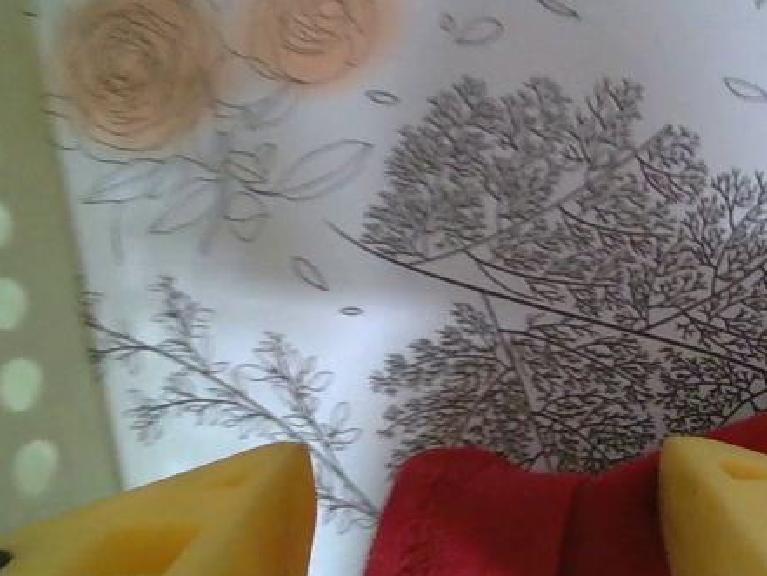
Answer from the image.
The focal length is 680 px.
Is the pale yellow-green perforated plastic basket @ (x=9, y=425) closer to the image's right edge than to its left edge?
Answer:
No
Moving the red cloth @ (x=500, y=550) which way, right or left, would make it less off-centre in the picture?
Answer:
Left
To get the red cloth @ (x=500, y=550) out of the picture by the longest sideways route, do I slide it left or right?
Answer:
Left
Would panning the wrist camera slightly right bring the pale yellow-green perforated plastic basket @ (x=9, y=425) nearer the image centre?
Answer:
No
